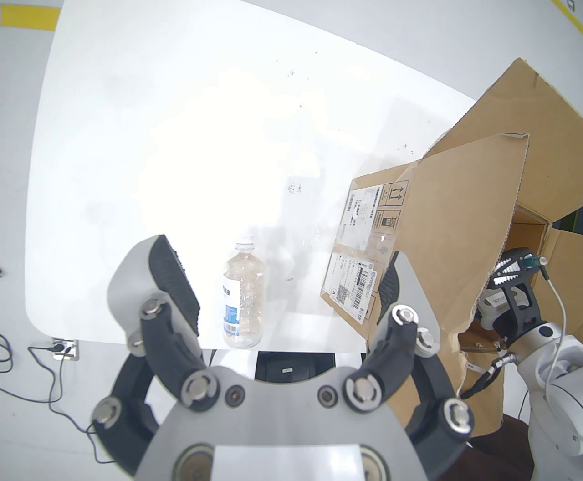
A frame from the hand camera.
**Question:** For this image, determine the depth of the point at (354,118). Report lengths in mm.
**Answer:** 398 mm

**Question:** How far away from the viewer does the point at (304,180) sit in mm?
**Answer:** 393 mm

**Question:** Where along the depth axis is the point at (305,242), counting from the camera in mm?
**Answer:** 409 mm

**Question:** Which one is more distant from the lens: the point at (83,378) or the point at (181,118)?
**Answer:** The point at (83,378)

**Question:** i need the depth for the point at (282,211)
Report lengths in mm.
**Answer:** 391 mm

